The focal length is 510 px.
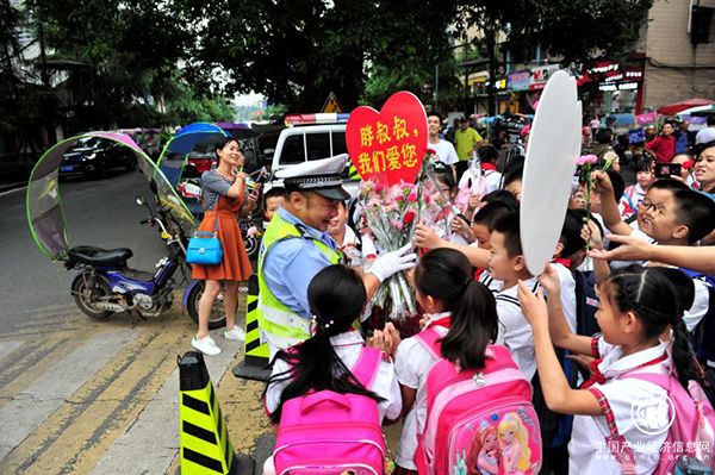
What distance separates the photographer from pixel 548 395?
1.57 metres

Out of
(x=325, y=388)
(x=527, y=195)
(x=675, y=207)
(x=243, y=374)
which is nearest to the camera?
(x=527, y=195)

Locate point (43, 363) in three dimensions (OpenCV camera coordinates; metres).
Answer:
(-2.62, 1.05, 4.23)

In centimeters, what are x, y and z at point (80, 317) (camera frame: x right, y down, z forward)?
(-285, 82, 523)

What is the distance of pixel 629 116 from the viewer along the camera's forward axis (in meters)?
17.3

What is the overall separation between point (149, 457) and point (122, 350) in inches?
67.6

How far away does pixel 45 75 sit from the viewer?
19.5m

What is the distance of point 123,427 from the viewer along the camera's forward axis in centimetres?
326

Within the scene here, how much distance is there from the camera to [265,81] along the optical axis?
44.9 feet

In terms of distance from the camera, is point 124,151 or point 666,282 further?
point 124,151

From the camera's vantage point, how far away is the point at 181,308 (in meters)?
5.28

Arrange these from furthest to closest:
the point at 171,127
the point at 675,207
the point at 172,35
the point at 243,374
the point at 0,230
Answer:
the point at 171,127, the point at 172,35, the point at 0,230, the point at 243,374, the point at 675,207

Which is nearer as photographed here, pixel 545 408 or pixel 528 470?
pixel 528 470

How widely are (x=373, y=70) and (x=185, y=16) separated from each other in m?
4.32

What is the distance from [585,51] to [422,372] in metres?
11.7

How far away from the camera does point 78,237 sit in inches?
349

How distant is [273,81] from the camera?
1364cm

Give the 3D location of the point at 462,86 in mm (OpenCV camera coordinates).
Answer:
(6338, -9095, 30500)

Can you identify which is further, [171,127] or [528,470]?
[171,127]

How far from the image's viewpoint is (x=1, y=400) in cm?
365

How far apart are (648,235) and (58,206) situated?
16.8 feet

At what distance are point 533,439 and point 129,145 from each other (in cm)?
376

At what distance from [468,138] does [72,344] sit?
23.4ft
